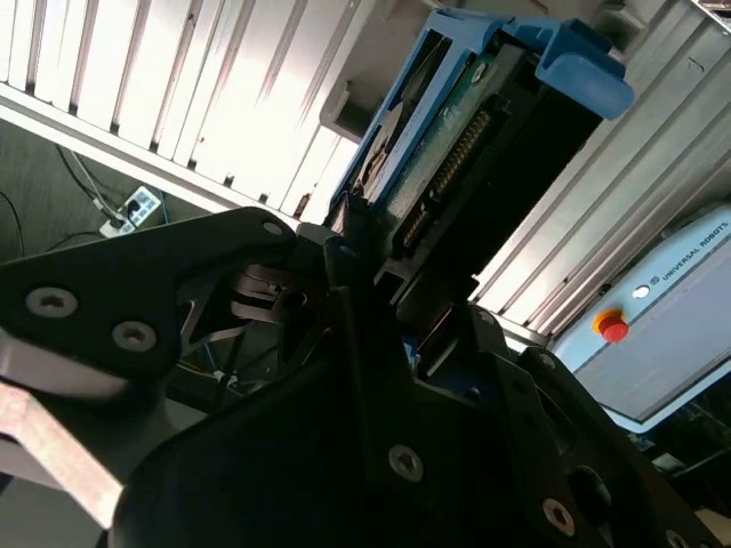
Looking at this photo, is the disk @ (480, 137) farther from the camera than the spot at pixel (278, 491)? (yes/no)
yes
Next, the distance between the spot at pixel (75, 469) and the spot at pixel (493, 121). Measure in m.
About 0.102 metres, straight-line.
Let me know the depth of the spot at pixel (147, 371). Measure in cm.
I'd estimate 6.5 centimetres.
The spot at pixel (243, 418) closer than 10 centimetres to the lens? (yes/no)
yes
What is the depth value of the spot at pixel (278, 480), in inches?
Approximately 2.4 inches.
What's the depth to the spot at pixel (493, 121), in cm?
It's about 10.3 centimetres away.
